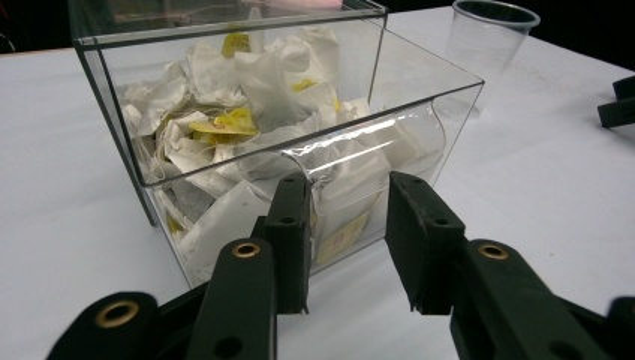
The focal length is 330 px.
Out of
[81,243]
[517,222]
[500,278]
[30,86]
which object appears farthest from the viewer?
[30,86]

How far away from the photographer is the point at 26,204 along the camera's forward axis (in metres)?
0.207

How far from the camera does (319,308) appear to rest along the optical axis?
172mm

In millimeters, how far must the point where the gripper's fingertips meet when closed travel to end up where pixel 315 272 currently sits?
82

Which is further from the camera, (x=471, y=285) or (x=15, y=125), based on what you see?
(x=15, y=125)

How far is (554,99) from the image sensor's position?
1.221 feet

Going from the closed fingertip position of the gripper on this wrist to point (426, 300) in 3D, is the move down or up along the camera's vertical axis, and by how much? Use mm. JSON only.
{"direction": "down", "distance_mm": 22}

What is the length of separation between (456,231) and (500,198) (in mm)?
201

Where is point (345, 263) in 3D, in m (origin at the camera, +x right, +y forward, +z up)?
(0.016, 0.193, -0.049)

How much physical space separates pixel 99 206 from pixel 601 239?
0.338 m

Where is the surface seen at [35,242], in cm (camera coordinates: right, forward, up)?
(-16.5, 18.8, -3.6)

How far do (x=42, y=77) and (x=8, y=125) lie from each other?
87 millimetres

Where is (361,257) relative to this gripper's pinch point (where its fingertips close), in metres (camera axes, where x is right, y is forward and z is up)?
(0.017, 0.084, -0.039)

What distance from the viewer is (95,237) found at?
0.634 feet

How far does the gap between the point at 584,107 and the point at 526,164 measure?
164 mm

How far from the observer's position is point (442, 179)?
255mm

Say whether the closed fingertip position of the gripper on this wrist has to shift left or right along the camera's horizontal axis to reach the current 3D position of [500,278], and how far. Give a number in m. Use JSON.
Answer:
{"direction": "right", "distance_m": 0.025}

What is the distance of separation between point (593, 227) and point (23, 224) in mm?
377

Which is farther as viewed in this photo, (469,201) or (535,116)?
(535,116)

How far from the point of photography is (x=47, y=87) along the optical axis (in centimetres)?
30.9

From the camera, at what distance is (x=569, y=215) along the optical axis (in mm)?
237

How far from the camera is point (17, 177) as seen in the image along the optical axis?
22.3 centimetres

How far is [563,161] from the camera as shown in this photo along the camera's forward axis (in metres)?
0.285

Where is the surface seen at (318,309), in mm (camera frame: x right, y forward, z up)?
(0, 171, -68)

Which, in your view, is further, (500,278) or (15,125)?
(15,125)

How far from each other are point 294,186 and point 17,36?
1933 millimetres

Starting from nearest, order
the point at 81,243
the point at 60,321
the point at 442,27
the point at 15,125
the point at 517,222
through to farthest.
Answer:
the point at 60,321 < the point at 81,243 < the point at 517,222 < the point at 15,125 < the point at 442,27
